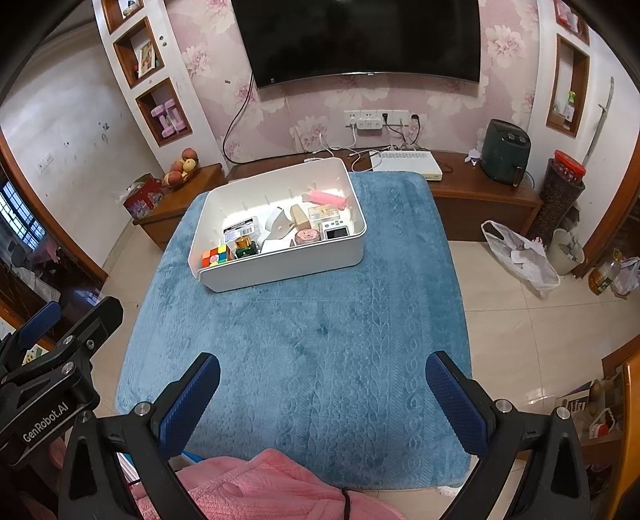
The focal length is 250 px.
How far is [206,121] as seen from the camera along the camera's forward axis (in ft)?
3.281

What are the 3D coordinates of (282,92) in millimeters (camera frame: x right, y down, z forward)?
(-209, -946, 948)

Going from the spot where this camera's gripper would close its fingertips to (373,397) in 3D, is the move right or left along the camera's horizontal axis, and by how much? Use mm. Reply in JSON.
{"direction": "right", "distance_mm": 65}

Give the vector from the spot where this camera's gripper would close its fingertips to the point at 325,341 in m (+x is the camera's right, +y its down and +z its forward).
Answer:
(0.001, 0.052, 0.232)

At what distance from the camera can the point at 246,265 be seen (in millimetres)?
382

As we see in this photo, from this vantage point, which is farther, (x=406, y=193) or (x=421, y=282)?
(x=406, y=193)

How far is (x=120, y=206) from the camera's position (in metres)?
1.670

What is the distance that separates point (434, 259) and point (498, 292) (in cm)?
91.1

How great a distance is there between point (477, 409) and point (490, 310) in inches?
46.30

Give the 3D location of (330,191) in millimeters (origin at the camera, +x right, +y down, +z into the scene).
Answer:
(15, -210, 542)

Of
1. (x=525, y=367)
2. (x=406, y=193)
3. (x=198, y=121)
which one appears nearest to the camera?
(x=406, y=193)

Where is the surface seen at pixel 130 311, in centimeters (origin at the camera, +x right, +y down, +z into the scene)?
(-135.0, 19.9, 132.4)

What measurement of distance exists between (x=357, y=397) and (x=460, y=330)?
0.182 metres

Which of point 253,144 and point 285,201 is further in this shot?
point 253,144

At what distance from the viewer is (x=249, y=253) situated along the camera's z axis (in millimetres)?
451

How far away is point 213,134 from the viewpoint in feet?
3.516

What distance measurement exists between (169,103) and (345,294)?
1.409m

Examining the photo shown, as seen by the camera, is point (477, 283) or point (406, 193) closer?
point (406, 193)

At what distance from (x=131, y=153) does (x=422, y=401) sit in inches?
112.70

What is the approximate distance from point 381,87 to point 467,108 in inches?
18.17

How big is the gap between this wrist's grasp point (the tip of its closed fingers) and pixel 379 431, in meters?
0.227

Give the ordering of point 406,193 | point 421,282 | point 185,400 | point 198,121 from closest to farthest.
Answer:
point 185,400 → point 421,282 → point 406,193 → point 198,121

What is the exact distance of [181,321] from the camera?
423mm

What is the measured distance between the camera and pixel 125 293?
4.699 feet

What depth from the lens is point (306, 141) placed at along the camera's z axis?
3.940 feet

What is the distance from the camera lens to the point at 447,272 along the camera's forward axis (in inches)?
15.28

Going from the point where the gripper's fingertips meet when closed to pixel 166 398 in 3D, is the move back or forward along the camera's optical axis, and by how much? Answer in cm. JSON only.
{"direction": "back", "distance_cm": 6.1}
